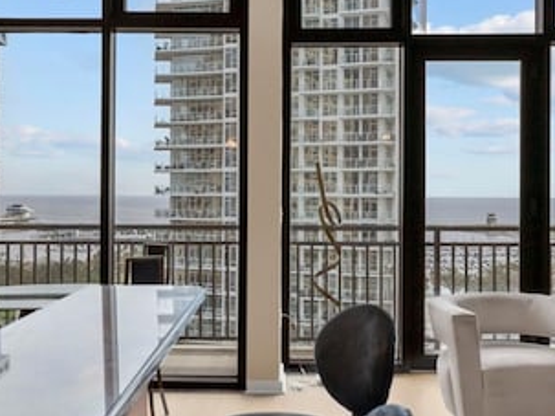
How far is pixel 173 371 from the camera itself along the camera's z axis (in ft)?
19.6

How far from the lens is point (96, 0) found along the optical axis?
5.91 metres

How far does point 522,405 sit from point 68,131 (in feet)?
11.3

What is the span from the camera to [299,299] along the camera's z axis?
6.59 m

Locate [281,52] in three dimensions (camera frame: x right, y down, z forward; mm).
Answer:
(23, -1047, 5822)

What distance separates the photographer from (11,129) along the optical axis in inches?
236

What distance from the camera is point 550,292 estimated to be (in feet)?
21.3

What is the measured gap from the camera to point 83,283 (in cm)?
609

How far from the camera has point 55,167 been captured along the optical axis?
237 inches

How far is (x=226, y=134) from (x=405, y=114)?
133 cm

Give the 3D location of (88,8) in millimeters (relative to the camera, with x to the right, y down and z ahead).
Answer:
(-1296, -1371, 5910)

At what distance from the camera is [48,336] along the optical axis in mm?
1860

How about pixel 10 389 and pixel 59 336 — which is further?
pixel 59 336

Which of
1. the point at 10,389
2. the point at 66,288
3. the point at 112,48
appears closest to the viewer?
the point at 10,389

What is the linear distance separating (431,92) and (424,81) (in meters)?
0.10

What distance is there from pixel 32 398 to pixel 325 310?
17.6 feet

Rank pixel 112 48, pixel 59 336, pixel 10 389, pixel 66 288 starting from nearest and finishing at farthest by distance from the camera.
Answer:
pixel 10 389, pixel 59 336, pixel 66 288, pixel 112 48

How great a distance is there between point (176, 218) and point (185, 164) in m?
0.40

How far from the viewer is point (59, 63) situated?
5985 millimetres

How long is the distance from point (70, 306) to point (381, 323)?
2.80 ft

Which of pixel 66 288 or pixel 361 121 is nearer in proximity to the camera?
pixel 66 288

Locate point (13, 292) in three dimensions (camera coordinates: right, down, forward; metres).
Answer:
(-1.45, 0.46, 4.73)

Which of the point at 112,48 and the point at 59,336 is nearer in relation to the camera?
the point at 59,336
